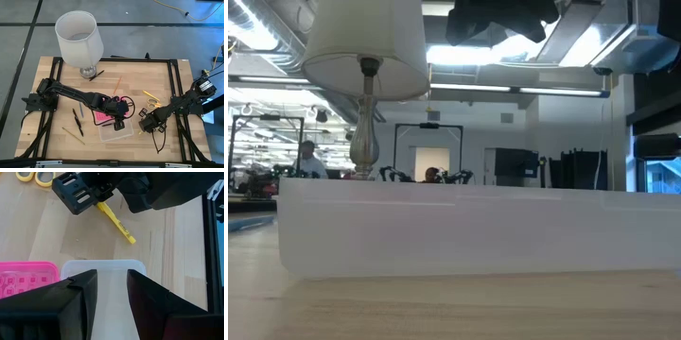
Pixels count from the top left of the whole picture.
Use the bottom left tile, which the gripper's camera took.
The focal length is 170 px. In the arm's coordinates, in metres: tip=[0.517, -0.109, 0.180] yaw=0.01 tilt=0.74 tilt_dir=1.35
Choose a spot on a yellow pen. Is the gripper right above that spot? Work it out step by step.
Yellow pen: at (117, 224)
Where the gripper would land: (76, 299)
Offset right in the image ≈ 0.072 m
Offset up in the image ≈ 0.135 m
Image right, in the arm's axes = (cos(yaw), sin(yaw)) = (cos(0.01), sin(0.01)) = (1.000, 0.010)
Image up, in the arm's axes = (-sin(yaw), cos(yaw)) = (-0.010, 1.000)
Move = offset right · image right + offset up · image up = 0.072 · (1.000, 0.010) + 0.135 · (-0.010, 1.000) = (0.071, 0.136) m
Goal = tip + move = (0.517, -0.109) + (0.071, 0.136) = (0.588, 0.027) m
Distance to move = √(0.071² + 0.136²) = 0.153 m
Lined up (within 0.02 m)? 0.153 ≥ 0.02, so no
